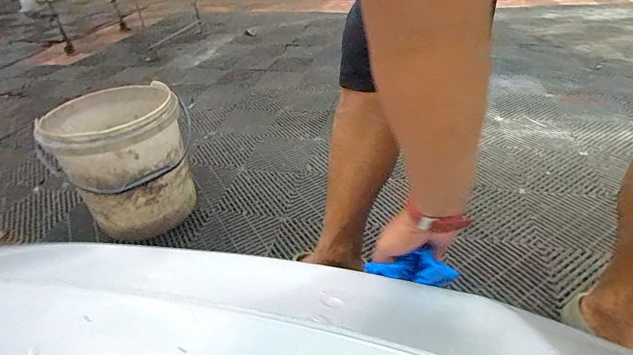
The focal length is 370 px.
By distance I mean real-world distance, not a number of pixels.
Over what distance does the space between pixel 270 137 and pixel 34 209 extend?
0.725 m

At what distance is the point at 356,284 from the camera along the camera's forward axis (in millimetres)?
481

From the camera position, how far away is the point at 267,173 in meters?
1.138

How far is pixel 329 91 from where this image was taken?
1.527 meters

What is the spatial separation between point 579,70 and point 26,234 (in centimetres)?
205.7

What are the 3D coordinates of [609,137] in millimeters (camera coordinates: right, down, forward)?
(919, -125, 1158)

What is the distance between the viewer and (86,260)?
1.666 ft

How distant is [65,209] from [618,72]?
1.991 metres

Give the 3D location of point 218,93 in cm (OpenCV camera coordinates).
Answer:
(-44.4, -38.3, 165.9)

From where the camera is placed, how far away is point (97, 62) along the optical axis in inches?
83.94

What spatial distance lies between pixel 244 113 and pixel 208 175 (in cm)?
41.2

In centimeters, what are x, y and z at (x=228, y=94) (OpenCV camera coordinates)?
(-40.0, -37.5, 165.3)

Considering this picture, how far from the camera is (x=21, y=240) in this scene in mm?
1014

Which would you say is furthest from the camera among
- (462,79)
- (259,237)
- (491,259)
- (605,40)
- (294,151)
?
(605,40)

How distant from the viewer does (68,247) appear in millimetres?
526

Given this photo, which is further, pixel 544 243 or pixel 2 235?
pixel 2 235

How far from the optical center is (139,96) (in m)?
0.966

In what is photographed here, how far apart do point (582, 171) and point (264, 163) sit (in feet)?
3.014

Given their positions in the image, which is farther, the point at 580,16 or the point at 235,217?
the point at 580,16

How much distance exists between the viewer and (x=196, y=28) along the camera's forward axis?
2.599 m

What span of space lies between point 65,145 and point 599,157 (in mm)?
1345

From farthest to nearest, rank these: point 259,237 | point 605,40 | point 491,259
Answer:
point 605,40, point 259,237, point 491,259

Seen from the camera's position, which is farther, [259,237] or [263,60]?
[263,60]
